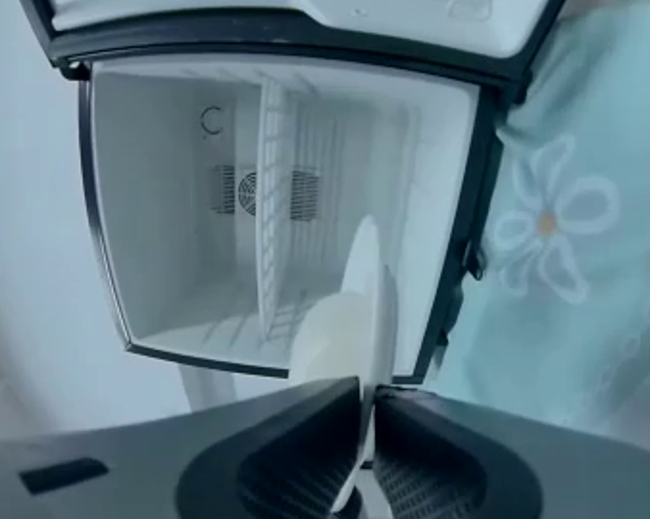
> Pixel (562, 127) and pixel (264, 300): which of them is farther from the lens?
Pixel (264, 300).
> Depth check: which is nearer the camera, pixel (366, 70) or pixel (412, 235)?
Pixel (366, 70).
> Pixel (412, 133) is how far from pixel (562, 127)?
26.5 cm.
> I want to know how far pixel (412, 133) is from the camera.
40.6 cm.
> Quick check: how far is pixel (366, 70) from pixel (412, 235)?
23.9 cm.
> Please report the distance between the lens and pixel (464, 139).
24.4 cm.
